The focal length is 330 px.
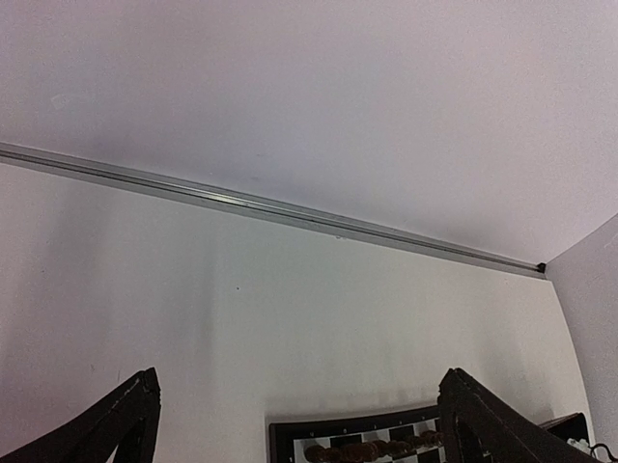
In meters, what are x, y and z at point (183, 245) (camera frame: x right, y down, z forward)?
(-0.108, 0.018, 0.294)

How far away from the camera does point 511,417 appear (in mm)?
60

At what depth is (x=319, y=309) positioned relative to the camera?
0.32 metres

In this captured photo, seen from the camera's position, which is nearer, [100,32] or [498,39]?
[100,32]

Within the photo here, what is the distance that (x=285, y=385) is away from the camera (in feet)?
0.85

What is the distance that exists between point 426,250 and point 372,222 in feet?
0.34

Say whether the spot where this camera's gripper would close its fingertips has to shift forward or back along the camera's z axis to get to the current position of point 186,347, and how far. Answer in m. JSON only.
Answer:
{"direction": "forward", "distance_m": 0.150}

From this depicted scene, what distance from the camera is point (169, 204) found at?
311mm

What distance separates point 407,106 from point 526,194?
293 millimetres

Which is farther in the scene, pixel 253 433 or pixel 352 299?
pixel 352 299

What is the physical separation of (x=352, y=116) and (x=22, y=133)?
356 mm

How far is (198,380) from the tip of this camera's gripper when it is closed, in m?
0.17

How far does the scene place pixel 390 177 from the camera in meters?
0.38

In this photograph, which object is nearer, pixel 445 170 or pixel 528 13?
pixel 528 13

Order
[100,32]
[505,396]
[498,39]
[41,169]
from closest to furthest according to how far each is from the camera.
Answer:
[100,32] → [498,39] → [41,169] → [505,396]

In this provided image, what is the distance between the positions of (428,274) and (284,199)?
221mm

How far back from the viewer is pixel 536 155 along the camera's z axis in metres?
0.36

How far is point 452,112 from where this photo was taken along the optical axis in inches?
12.05

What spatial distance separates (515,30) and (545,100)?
11.2 centimetres

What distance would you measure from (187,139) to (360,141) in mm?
178

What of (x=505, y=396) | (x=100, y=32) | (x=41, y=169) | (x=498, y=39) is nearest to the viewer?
(x=100, y=32)

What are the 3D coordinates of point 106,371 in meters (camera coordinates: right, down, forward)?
(-0.146, 0.110, 0.202)

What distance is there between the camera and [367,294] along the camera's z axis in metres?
0.36

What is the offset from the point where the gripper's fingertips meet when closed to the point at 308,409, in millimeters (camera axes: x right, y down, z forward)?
(8, 106, 162)

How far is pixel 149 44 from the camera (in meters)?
0.22

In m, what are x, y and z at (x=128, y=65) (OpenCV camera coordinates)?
(-0.146, -0.138, 0.233)

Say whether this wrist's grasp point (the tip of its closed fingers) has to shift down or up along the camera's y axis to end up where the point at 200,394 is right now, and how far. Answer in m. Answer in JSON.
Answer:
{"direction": "down", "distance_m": 0.078}
